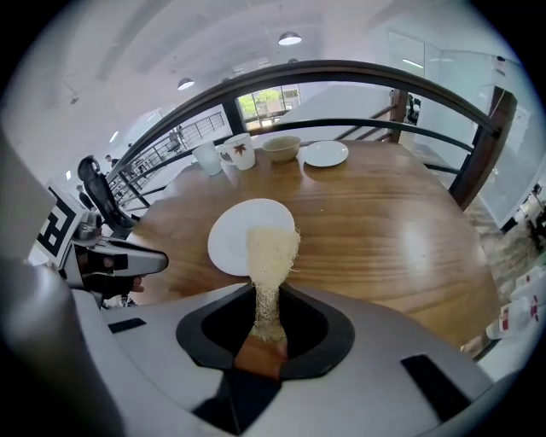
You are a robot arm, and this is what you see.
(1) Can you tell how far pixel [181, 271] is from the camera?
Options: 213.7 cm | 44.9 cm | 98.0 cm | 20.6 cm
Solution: 20.6 cm
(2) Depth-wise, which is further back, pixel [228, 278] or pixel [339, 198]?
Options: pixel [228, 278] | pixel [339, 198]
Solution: pixel [339, 198]
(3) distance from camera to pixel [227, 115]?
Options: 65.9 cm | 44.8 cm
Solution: 44.8 cm
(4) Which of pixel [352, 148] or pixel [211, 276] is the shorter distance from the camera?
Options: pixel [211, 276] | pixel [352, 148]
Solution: pixel [211, 276]
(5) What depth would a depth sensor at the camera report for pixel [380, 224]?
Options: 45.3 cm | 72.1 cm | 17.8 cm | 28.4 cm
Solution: 17.8 cm
